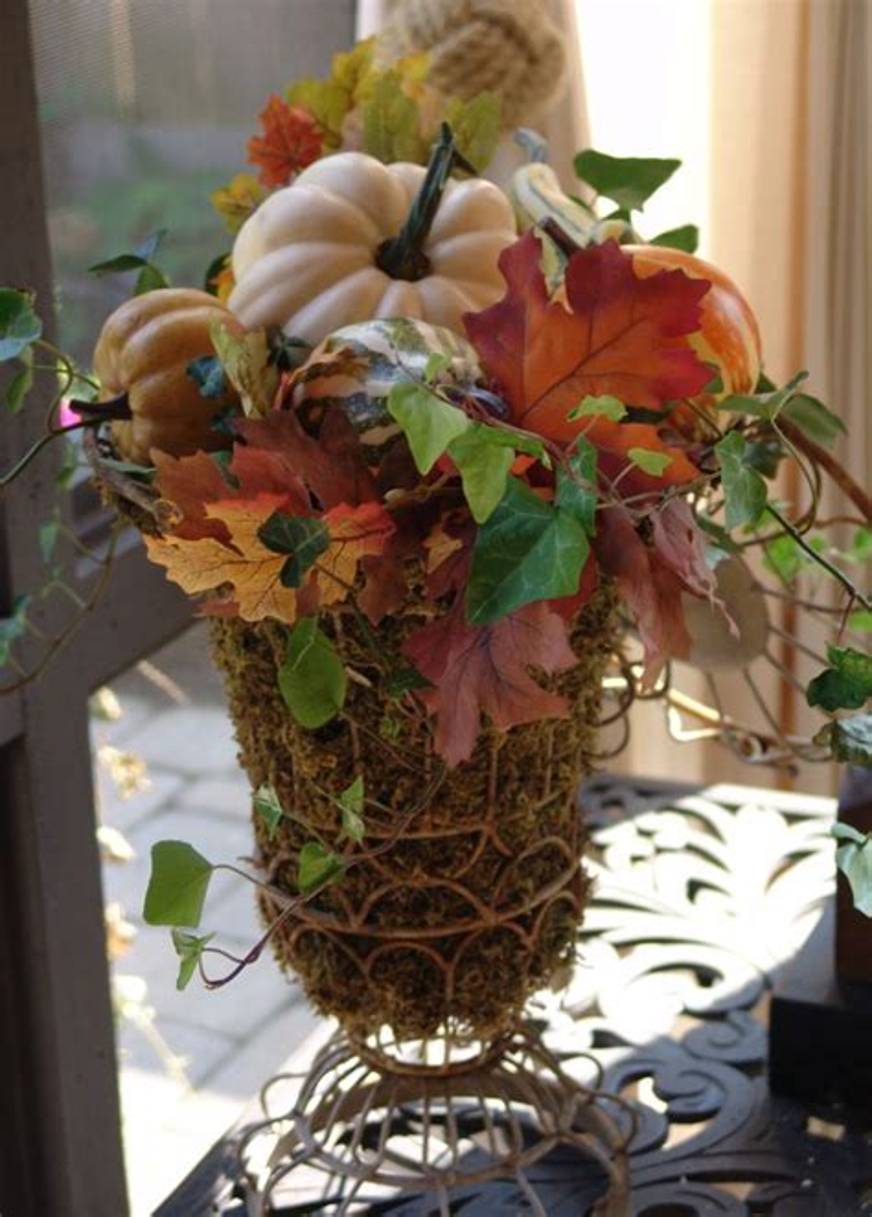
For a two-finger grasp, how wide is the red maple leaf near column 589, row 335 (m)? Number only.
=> 0.073
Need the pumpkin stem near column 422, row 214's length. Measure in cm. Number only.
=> 5.8
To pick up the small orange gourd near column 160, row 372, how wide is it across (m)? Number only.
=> 0.062
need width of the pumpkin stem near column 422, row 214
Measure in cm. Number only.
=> 1.0
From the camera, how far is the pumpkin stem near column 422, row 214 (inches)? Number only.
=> 37.5
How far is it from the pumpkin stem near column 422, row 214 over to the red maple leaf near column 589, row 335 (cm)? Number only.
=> 13.2
